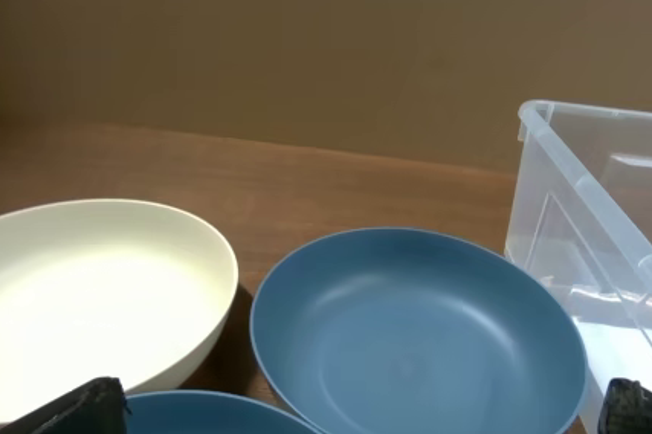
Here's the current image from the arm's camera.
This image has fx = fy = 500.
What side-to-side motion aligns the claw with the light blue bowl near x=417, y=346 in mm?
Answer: It comes to 35 mm to the right.
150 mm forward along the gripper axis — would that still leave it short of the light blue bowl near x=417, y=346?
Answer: Yes.
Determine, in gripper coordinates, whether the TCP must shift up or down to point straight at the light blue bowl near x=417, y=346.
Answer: Shift down.
